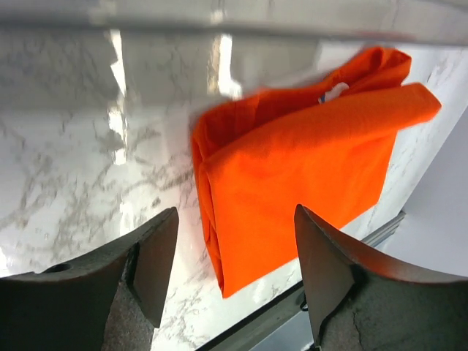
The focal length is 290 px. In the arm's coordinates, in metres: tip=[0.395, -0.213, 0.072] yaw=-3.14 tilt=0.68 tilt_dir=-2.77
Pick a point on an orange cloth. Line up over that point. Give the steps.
Orange cloth: at (273, 150)
Where the gripper would land: (206, 185)
Error right in the image ≈ 0.044 m
Error up in the image ≈ 0.011 m
Image right, in the arm's axes = (cos(yaw), sin(yaw)) = (cos(-3.14), sin(-3.14)) = (-1.000, -0.002)
Image up, in the arm's axes = (-sin(yaw), cos(yaw)) = (0.002, -1.000)
Move = error right * image right + error up * image up = 0.044 * (-1.000, -0.002) + 0.011 * (0.002, -1.000) = (-0.044, -0.011) m
New position = tip + move = (0.395, -0.213) + (-0.044, -0.011) = (0.351, -0.224) m
Length of the move = sqrt((-0.044)^2 + (-0.011)^2) = 0.045 m
Already lined up (within 0.02 m)? 0.045 >= 0.02, so no
